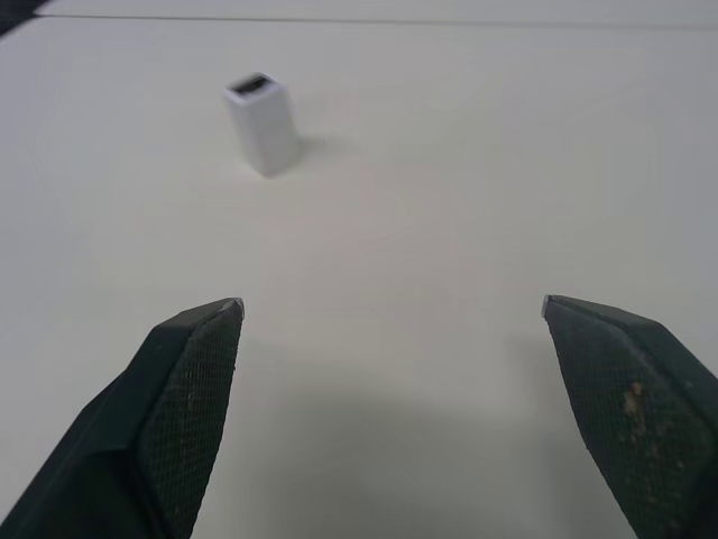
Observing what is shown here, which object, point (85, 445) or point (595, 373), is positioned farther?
point (595, 373)

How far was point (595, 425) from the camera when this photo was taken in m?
0.078

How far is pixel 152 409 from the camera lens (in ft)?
0.195

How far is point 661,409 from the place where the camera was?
0.062 m

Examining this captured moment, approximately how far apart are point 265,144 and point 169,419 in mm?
148

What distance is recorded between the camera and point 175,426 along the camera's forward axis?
0.213 feet

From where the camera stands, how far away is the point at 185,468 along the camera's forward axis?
0.068 meters

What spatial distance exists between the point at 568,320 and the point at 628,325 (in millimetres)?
18

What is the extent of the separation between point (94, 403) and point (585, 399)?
3.23 inches

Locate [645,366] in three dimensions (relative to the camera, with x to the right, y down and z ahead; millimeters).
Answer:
(43, 14, 66)

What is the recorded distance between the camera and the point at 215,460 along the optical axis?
82 mm

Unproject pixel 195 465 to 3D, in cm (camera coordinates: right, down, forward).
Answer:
(-2.7, 3.2, 7.2)

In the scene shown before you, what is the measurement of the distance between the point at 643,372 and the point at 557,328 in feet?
0.099

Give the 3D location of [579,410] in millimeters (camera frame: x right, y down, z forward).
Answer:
(42, 27, 84)

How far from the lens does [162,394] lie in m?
0.062

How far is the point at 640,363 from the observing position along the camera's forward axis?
6.7 cm

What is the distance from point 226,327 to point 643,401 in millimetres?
75

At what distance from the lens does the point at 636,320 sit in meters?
0.076
